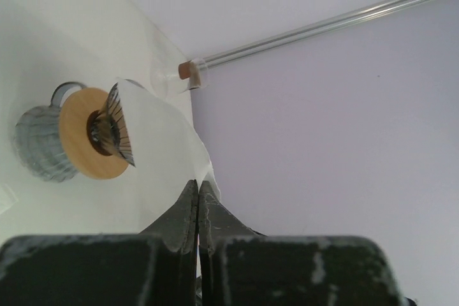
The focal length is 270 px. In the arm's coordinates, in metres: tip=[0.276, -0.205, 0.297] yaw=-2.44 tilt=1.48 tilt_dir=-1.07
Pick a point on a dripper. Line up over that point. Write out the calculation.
Dripper: pixel (83, 134)
Where the gripper would land: left of the picture
Error right in the picture ≈ 0.068 m
Error up in the picture ≈ 0.116 m
Picture right, in the arm's axes = (cos(yaw), sin(yaw)) = (cos(-2.44), sin(-2.44)) = (-0.764, -0.645)
Picture up, in the arm's axes = (-sin(yaw), cos(yaw)) = (0.645, -0.764)
Move = error right · picture right + error up · picture up = 0.068 · (-0.764, -0.645) + 0.116 · (0.645, -0.764) = (0.023, -0.132) m
Target = tip + move = (0.276, -0.205) + (0.023, -0.132) = (0.299, -0.337) m
Length of the move = √(0.023² + (-0.132)²) = 0.134 m
Lined up before moving (within 0.02 m)? 0.134 ≥ 0.02, so no
